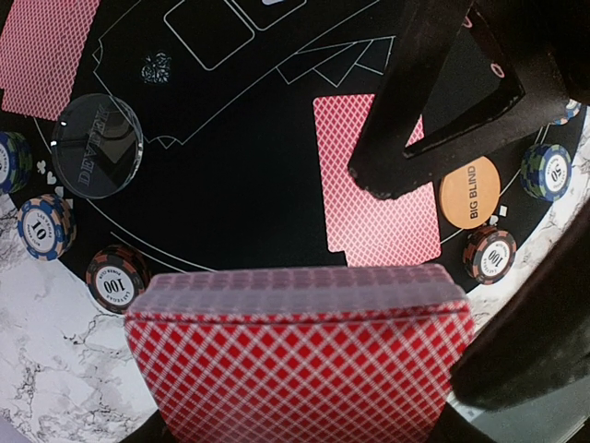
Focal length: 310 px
please estimate depth for the deck at (300, 369)
In millimetres, please. Number only.
49
Which has more distance from the camera: the spot at (120, 321) or the spot at (200, 397)?
spot at (120, 321)
Assess if the spot at (395, 253) is at a larger distance from the camera than the spot at (149, 66).
Yes
Compute the depth of the spot at (456, 96) in camera coordinates. In millimetres, please. Number only.
162
Is the camera more than 260 mm away from the spot at (68, 58)?
No
depth of the spot at (541, 248)
In millimetres, please. Number only.
205
Estimate the true distance between the deck at (300, 369) and the spot at (120, 321). In millimetres, please. Number only.
191
